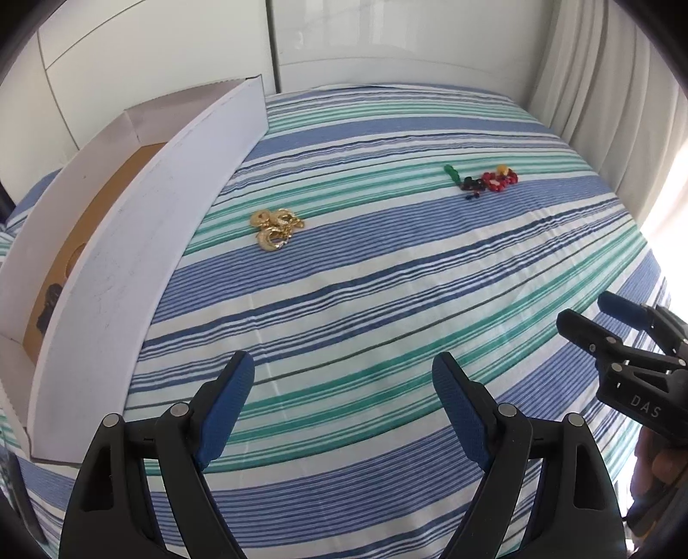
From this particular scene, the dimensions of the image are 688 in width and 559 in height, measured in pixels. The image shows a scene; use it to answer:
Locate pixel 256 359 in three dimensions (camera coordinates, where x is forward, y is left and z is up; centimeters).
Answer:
(18.9, 6.4, -5.7)

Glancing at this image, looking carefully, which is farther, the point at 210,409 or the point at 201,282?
the point at 201,282

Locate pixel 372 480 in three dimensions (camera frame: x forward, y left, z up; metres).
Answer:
(0.144, -0.021, -0.134)

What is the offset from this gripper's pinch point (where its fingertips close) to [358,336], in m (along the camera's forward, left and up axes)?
(0.067, -0.013, -0.005)

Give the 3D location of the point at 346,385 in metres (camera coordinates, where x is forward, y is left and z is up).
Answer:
(0.180, -0.003, -0.072)

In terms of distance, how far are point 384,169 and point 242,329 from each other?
24.1cm

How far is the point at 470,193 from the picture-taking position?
0.926ft

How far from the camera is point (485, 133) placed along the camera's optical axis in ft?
1.224

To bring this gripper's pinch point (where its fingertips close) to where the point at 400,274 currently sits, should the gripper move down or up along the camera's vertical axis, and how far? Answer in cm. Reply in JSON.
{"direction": "up", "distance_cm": 4.3}

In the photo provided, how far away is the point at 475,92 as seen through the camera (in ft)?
1.647

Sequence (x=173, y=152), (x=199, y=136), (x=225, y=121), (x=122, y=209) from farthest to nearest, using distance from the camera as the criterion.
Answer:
(x=225, y=121)
(x=199, y=136)
(x=173, y=152)
(x=122, y=209)

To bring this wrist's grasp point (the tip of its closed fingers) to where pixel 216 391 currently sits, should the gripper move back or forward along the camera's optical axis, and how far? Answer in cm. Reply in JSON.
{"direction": "back", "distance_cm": 4.9}

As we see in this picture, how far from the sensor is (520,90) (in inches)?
20.31

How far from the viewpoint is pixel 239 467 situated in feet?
0.484

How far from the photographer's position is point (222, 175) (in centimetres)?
27.8

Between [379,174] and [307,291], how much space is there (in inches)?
6.74

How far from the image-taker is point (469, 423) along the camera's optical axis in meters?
0.072

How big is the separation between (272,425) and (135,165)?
0.481 metres

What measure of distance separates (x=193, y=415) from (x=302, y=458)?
0.118 metres

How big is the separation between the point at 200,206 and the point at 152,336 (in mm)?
144

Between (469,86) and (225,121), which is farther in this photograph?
(469,86)

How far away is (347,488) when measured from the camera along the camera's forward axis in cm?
14.2

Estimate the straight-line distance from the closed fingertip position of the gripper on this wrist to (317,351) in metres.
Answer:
0.066

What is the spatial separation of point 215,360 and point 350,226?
171 mm

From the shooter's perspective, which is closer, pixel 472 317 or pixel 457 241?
pixel 472 317

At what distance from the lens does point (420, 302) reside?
0.210 meters

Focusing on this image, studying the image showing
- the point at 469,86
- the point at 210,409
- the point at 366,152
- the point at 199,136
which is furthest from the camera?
the point at 469,86
